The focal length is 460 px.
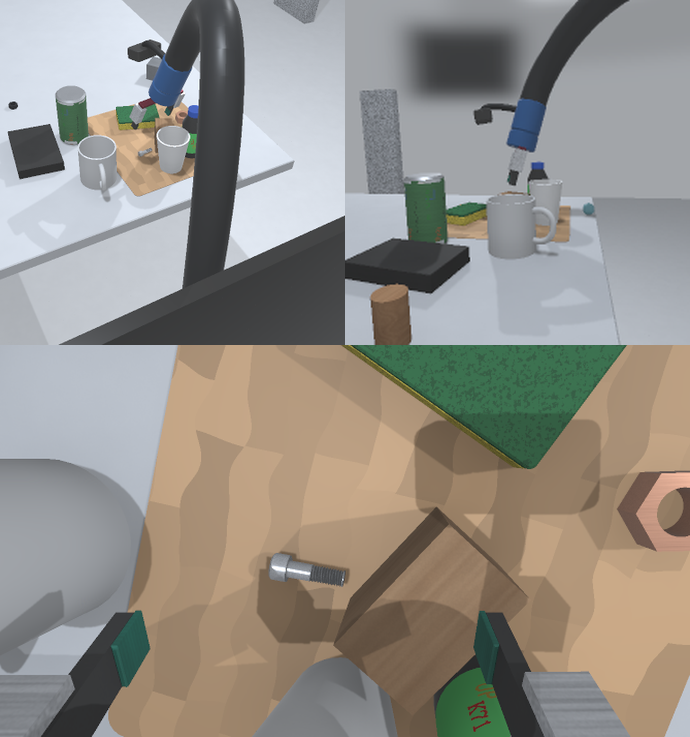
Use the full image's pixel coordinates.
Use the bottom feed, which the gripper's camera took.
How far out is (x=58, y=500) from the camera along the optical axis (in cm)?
19.1

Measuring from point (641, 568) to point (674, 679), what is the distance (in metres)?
0.056

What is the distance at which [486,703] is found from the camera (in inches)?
6.85

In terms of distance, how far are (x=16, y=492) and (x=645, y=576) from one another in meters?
0.261

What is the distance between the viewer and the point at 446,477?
0.203 meters

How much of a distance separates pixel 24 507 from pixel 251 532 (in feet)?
0.281

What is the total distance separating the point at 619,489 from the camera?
0.195 metres

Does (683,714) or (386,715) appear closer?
(386,715)

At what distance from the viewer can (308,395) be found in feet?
0.669

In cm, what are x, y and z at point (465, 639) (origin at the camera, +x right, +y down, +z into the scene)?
(4.2, 3.4, 15.8)

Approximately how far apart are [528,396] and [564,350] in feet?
0.067

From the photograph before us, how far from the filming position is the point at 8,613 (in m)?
0.163

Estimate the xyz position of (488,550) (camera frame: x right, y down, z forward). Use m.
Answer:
(0.066, 0.005, 0.207)

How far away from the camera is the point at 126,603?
0.235 meters

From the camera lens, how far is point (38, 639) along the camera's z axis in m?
0.244

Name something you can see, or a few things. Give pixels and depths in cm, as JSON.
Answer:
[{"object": "cup", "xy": [326, 727], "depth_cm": 15.4}, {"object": "mug", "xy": [19, 555], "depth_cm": 16.5}, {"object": "sponge", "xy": [486, 350], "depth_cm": 16.8}, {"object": "block", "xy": [425, 611], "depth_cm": 15.8}, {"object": "bolt", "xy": [303, 570], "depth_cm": 20.9}]
